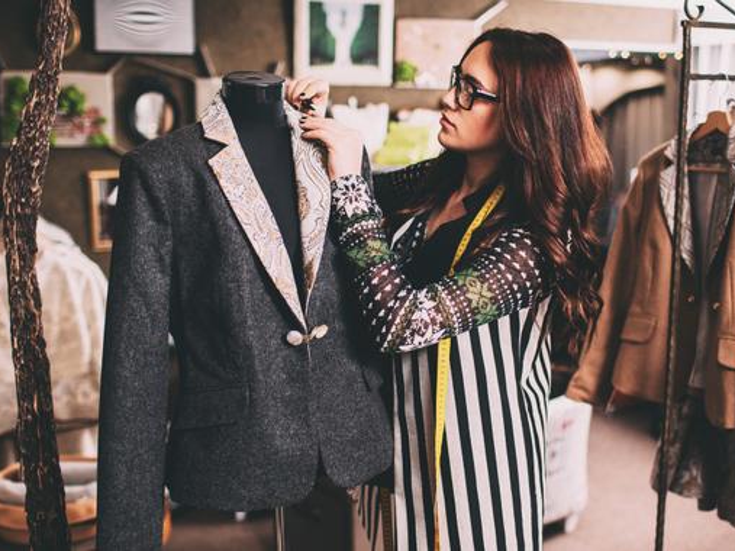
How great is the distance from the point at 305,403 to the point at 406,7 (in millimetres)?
3508

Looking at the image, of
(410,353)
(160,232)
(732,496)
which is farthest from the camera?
(732,496)

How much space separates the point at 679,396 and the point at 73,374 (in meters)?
2.24

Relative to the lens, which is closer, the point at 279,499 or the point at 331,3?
the point at 279,499

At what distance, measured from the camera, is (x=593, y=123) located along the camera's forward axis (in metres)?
1.50

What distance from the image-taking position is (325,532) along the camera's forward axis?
8.76 feet

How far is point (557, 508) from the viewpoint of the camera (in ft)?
10.1

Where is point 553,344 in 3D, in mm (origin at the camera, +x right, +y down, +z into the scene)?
(376, 139, 1657)

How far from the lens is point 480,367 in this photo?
1.47m

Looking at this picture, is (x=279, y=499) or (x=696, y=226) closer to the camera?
(x=279, y=499)

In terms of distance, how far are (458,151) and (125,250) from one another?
68cm

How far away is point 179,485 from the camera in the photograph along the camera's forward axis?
49.8 inches

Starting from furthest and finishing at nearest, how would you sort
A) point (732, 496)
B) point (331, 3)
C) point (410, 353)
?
point (331, 3) > point (732, 496) > point (410, 353)

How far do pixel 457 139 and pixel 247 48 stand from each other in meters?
2.91

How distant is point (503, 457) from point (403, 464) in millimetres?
179

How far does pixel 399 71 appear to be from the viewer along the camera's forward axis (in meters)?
4.34

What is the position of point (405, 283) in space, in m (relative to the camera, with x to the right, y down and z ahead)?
(0.06, 0.01, 1.36)

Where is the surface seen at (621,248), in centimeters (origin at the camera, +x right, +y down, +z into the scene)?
(70, -7, 226)

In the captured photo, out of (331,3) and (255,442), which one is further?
(331,3)

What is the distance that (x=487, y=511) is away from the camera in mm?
1465

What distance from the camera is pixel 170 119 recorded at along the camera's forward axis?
406cm

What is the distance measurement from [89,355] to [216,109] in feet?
7.23

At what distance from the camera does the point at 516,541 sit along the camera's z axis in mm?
1490
